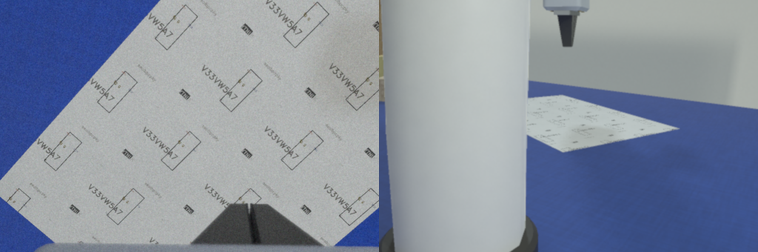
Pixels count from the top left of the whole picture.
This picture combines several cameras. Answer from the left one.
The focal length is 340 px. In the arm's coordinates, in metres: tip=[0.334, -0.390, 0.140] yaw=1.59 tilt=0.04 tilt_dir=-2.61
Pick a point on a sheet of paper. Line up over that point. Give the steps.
Sheet of paper: pixel (244, 105)
Where the gripper would land: (240, 141)
Error right in the picture ~ 0.003 m
Error up in the picture ~ 0.026 m
Picture right, in the arm's axes = (cos(yaw), sin(yaw)) = (cos(1.59), sin(1.59)) = (-0.019, 1.000)
Picture up, in the arm's axes = (-sin(yaw), cos(yaw)) = (-1.000, -0.019)
Move = error right * picture right + error up * picture up = 0.003 * (-0.019, 1.000) + 0.026 * (-1.000, -0.019) = (-0.026, 0.003) m
Target = tip + move = (0.334, -0.390) + (-0.026, 0.003) = (0.308, -0.387) m
Length of the move = sqrt((-0.026)**2 + 0.003**2) = 0.026 m
Lined up before moving (within 0.02 m)? 0.026 >= 0.02, so no
